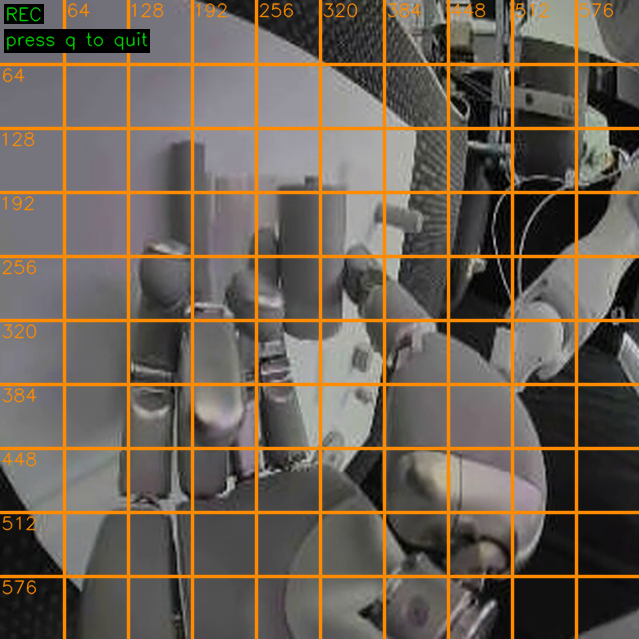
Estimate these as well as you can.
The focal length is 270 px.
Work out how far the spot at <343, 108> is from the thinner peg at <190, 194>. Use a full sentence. The estimated distance from the thinner peg at <190, 194> to the spot at <343, 108> is 13.3cm.
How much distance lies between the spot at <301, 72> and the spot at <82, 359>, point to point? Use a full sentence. Measured in 3D, the distance from the spot at <301, 72> to the spot at <82, 359> is 16.8cm.
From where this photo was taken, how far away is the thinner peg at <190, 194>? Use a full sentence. The distance between the lens and the thinner peg at <190, 194> is 9.6cm.
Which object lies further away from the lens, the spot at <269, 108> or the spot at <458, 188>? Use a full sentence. Comparing how far the spot at <269, 108> and the spot at <458, 188> are from the camera, the farther is the spot at <458, 188>.
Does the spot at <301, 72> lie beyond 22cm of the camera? No.
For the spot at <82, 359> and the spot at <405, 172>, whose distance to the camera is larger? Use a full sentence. In terms of distance to the camera, between the spot at <82, 359> and the spot at <405, 172> the larger belongs to the spot at <405, 172>.
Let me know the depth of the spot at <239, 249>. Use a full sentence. Along the camera's viewing axis, the spot at <239, 249> is 12.9cm out.
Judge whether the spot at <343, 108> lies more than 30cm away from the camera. No.
